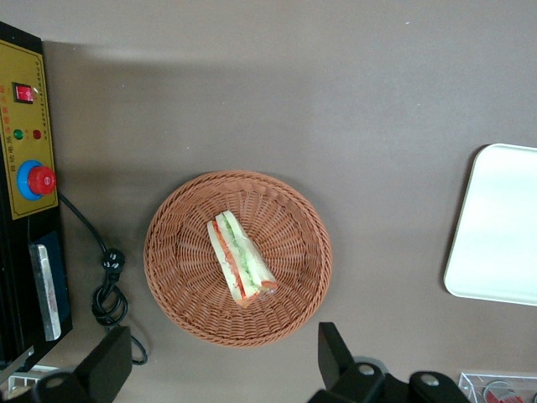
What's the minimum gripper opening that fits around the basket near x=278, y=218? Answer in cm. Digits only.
29
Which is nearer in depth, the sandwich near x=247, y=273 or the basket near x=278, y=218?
sandwich
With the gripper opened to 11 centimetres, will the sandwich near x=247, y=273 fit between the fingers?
yes
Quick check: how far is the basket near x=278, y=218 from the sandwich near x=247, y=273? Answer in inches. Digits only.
5
